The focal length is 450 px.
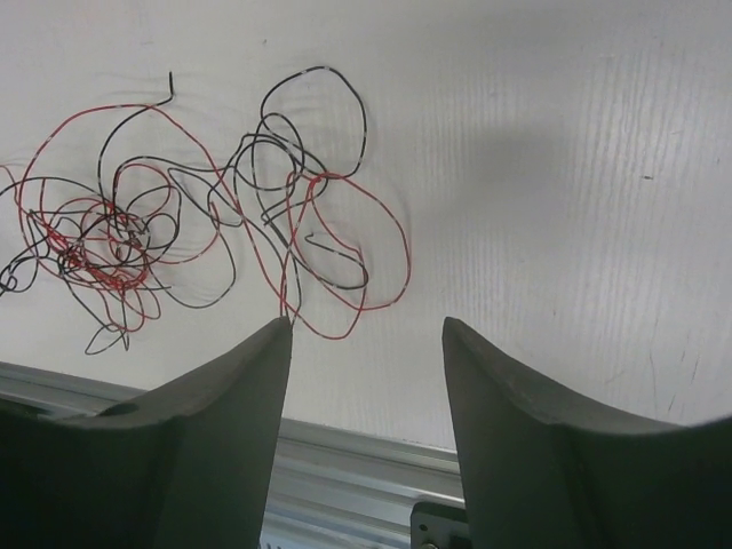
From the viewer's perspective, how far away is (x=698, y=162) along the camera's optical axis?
217 mm

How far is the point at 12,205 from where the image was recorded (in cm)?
37.6

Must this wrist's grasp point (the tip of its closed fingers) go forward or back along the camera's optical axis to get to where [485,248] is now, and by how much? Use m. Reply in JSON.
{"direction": "forward", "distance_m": 0.114}

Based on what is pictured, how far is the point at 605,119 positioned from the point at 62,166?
0.379m

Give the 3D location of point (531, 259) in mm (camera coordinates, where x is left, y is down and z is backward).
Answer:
(-92, -11, -257)

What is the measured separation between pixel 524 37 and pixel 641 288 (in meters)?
0.147

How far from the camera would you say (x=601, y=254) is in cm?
24.4

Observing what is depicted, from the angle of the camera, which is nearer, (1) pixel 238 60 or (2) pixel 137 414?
(2) pixel 137 414

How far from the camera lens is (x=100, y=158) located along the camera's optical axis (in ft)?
1.091

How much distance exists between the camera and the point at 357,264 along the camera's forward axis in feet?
0.966

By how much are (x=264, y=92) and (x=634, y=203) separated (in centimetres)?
22.1

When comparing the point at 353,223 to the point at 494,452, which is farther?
the point at 353,223

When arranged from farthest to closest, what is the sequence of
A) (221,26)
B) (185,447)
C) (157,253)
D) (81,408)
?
(81,408) > (157,253) > (221,26) > (185,447)

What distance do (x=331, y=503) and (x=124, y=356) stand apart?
8.71 inches

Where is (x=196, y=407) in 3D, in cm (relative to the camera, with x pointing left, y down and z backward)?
(3.0, 2.2, -7.6)

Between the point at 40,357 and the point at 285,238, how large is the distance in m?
0.312

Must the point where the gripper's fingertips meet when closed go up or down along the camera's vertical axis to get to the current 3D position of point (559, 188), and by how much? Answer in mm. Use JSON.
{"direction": "up", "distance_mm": 66}

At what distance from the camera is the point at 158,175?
321 millimetres

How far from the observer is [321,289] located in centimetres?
30.9

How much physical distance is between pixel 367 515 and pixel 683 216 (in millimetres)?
305

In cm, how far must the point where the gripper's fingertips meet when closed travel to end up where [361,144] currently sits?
15.3

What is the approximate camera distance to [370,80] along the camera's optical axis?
0.255m

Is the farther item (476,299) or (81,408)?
(81,408)

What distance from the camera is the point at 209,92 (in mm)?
289

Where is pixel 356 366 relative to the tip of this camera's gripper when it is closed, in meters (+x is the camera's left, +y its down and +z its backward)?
(0.009, 0.045, -0.172)

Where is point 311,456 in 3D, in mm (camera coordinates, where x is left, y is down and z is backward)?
(48, 144, -361)

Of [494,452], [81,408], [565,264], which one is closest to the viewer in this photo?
[494,452]
